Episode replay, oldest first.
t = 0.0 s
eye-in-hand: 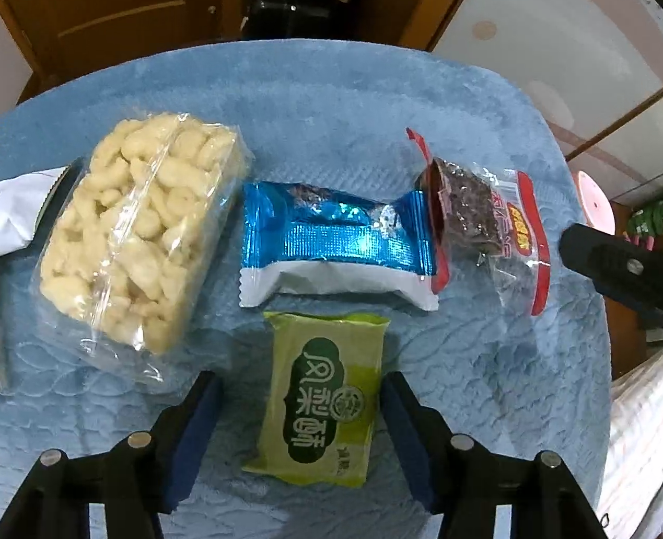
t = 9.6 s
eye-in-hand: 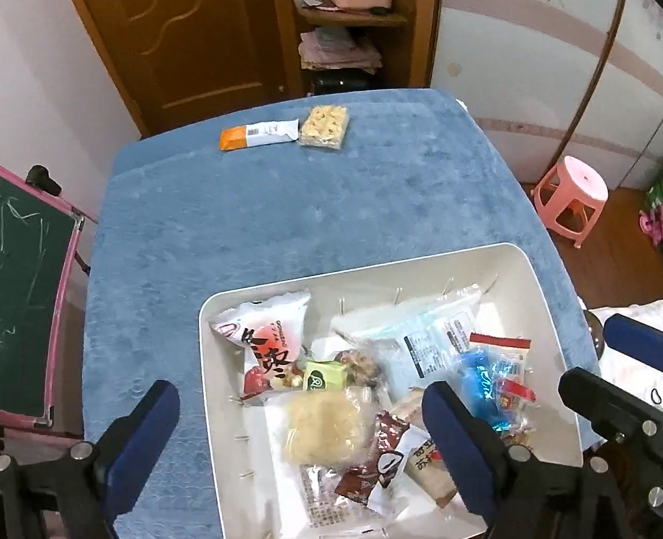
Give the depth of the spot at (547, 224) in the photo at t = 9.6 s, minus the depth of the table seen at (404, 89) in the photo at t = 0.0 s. 101.5 cm
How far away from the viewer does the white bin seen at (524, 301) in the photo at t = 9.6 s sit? about 28.9 cm
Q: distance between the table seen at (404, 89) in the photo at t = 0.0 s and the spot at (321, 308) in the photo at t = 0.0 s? about 12.9 cm
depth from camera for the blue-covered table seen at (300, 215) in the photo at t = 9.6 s about 40.8 cm
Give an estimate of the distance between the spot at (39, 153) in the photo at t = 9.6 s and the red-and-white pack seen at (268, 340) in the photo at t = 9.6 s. about 113.2 cm
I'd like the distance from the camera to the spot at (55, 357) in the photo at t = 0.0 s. about 8.8 cm
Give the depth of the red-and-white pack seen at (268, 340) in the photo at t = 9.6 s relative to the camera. about 26.5 cm
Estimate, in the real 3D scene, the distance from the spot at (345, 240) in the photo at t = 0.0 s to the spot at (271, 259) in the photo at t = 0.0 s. about 2.5 cm
